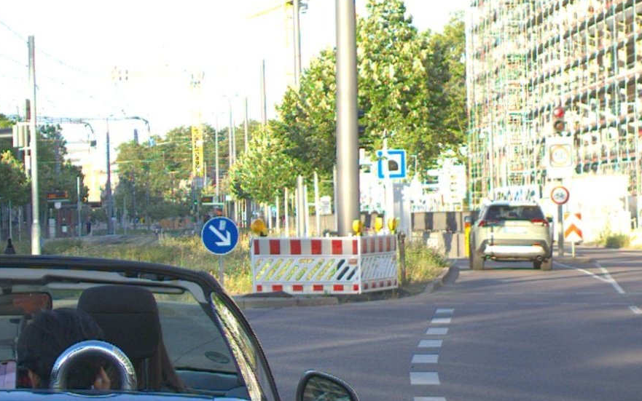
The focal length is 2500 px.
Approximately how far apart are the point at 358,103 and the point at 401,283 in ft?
16.8

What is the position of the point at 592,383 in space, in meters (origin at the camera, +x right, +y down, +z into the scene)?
(2.37, 1.58, 21.77)

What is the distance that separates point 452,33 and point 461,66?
0.69m

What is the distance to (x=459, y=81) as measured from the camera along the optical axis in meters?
47.5

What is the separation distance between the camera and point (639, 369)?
77.9 ft

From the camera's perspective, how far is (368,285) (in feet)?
137

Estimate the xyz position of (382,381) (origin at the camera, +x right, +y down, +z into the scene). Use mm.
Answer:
(534, 1574, 21797)

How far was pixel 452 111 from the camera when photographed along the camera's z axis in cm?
4679

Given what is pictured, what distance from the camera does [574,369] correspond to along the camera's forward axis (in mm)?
23815

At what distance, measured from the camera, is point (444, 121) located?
4684 cm

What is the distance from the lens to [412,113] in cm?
4707

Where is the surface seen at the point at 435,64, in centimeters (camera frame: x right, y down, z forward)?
(214, -253, 4676)

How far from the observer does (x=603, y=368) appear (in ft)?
78.6

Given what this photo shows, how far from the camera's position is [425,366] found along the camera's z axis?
24.2m
